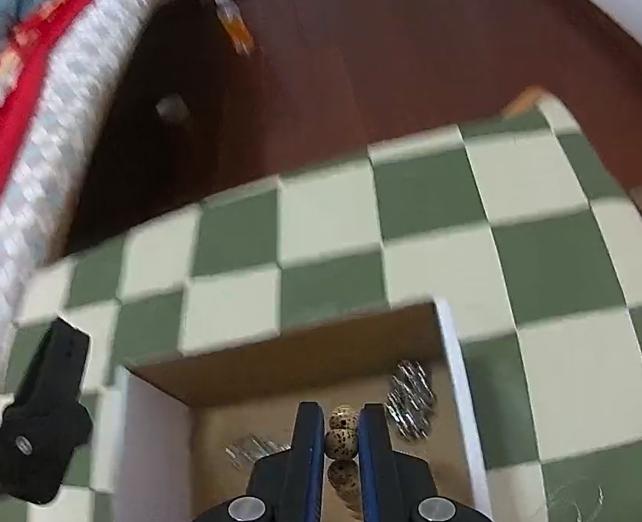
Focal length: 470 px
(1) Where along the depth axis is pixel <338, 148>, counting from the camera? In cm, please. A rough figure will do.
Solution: 105
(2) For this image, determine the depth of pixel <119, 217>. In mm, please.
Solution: 1177
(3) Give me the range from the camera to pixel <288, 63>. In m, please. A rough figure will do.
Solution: 1.33
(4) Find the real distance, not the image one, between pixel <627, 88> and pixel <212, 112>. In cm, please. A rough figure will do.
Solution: 112
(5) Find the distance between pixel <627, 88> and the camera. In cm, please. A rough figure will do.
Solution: 91
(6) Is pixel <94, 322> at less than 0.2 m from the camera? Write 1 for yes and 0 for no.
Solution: 0
